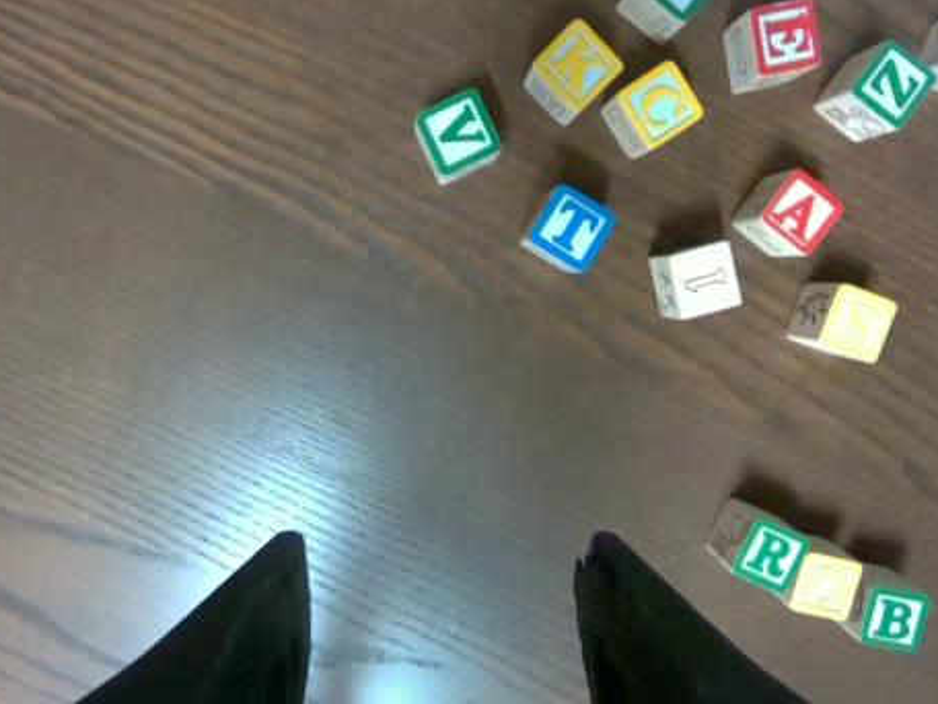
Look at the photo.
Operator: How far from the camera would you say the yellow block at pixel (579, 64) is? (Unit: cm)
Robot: 29.3 centimetres
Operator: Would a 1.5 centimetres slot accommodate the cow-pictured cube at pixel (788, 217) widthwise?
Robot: no
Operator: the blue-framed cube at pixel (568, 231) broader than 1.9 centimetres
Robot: yes
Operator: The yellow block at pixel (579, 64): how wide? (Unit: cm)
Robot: 3.0 centimetres
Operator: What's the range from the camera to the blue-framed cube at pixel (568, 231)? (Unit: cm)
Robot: 29.9 centimetres
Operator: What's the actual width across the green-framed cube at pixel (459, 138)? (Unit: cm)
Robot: 3.2 centimetres
